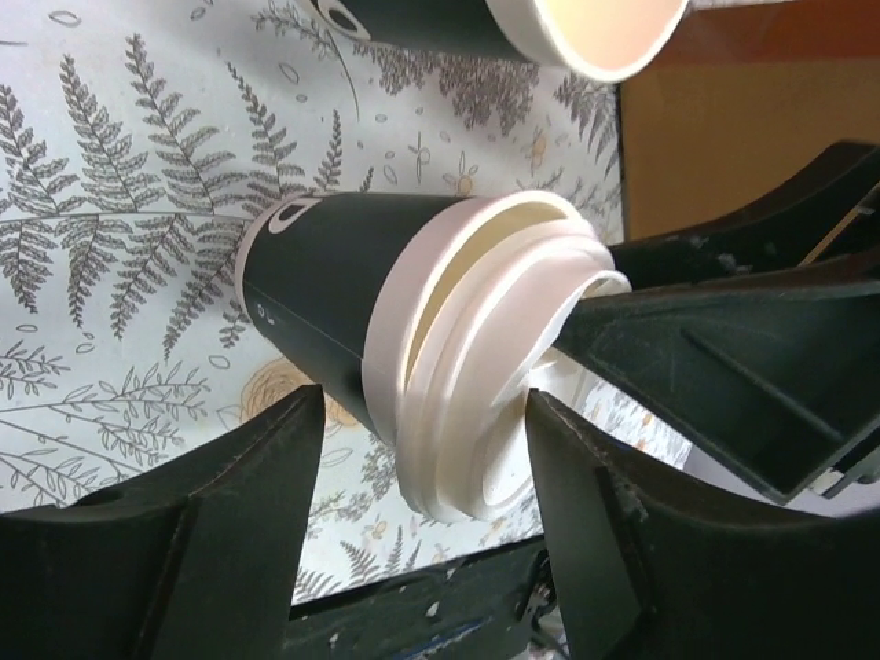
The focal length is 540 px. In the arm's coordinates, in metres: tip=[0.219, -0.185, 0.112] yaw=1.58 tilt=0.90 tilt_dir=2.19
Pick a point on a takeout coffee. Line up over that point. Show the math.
Takeout coffee: pixel (422, 305)
Where the gripper would land: (424, 400)
Gap right in the image ≈ -0.014 m
Gap up in the image ≈ 0.035 m
Image right, in the arm's axes = (cos(yaw), sin(yaw)) = (cos(1.58), sin(1.58)) = (-0.009, 1.000)
Image up, in the arm's axes = (-sin(yaw), cos(yaw)) = (-1.000, -0.009)
Move = gap right × image right + gap up × image up = -0.014 × (-0.009, 1.000) + 0.035 × (-1.000, -0.009) = (-0.035, -0.014) m
Target = tip + move = (0.219, -0.185) + (-0.035, -0.014) = (0.184, -0.199) m
Distance to move = √((-0.035)² + (-0.014)²) = 0.038 m
Lined up before the move (within 0.02 m)? 0.038 ≥ 0.02, so no
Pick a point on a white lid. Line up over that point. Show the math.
White lid: pixel (462, 453)
Where the gripper would land: (424, 400)
Gap right in the image ≈ -0.013 m (measured in the arm's xy plane; from this camera angle, the point appears right of the landing spot)
Gap up in the image ≈ 0.002 m
Image right, in the arm's axes = (cos(yaw), sin(yaw)) = (cos(1.58), sin(1.58)) = (-0.009, 1.000)
Image up, in the arm's axes = (-sin(yaw), cos(yaw)) = (-1.000, -0.009)
Move = gap right × image right + gap up × image up = -0.013 × (-0.009, 1.000) + 0.002 × (-1.000, -0.009) = (-0.002, -0.013) m
Target = tip + move = (0.219, -0.185) + (-0.002, -0.013) = (0.217, -0.198) m
Distance to move = √((-0.002)² + (-0.013)²) = 0.013 m
Lined up before the move (within 0.02 m)? 0.013 < 0.02, so yes
